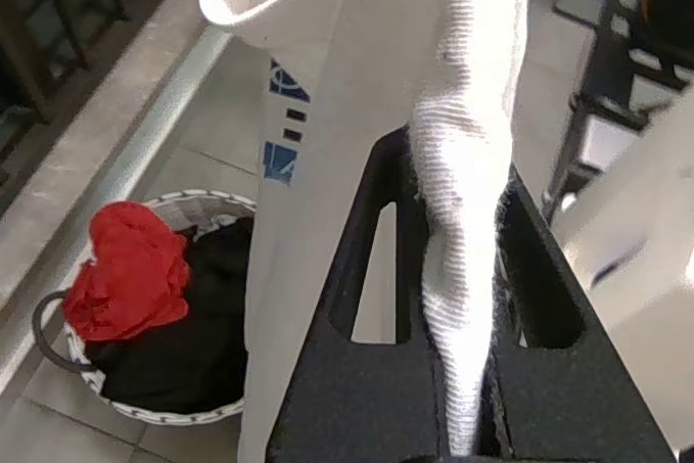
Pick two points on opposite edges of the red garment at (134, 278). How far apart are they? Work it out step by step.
True span ≈ 18.0 cm
Edge pixels: (114, 339), (156, 217)
Span in the image = sqrt((156 - 114)^2 + (339 - 217)^2) = 129 px
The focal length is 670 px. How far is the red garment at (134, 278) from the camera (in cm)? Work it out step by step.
Distance from the camera = focal length * true span / span in the image = 670 * 18.0 / 129 = 93.5 cm
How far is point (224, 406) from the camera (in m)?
0.950
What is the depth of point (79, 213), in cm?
108.4
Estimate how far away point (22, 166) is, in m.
1.029
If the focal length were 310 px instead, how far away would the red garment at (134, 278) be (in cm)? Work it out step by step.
Distance from the camera = focal length * true span / span in the image = 310 * 18.0 / 129 = 43.3 cm
